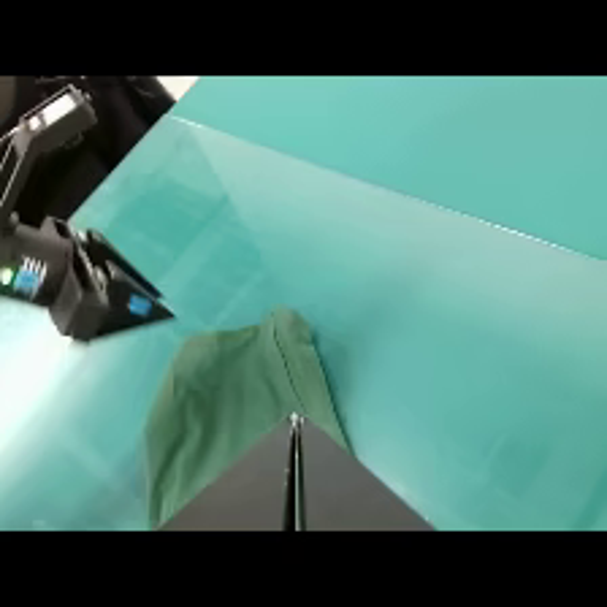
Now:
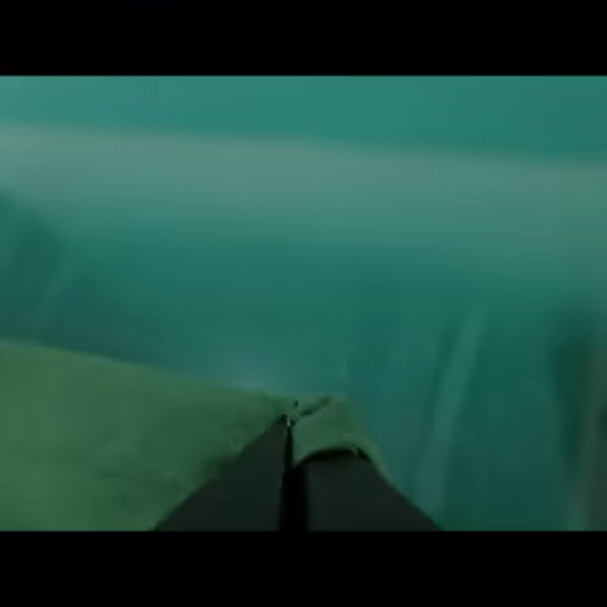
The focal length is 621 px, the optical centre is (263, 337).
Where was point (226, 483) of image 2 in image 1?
on the gripper
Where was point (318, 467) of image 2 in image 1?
on the gripper
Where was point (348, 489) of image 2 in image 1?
on the gripper
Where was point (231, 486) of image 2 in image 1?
on the gripper
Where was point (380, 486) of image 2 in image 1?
on the gripper
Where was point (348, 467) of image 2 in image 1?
on the gripper
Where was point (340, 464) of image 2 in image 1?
on the gripper
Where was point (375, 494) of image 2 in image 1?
on the gripper
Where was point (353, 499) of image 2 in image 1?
on the gripper
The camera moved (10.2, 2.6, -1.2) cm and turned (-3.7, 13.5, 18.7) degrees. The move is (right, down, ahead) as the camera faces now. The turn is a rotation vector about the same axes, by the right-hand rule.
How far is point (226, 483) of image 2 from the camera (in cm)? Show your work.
In image 1: it moves with the camera, so can't triangulate
Depth by eye ~ 12.3 cm
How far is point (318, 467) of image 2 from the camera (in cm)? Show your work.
In image 1: it moves with the camera, so can't triangulate
Depth by eye ~ 13.1 cm
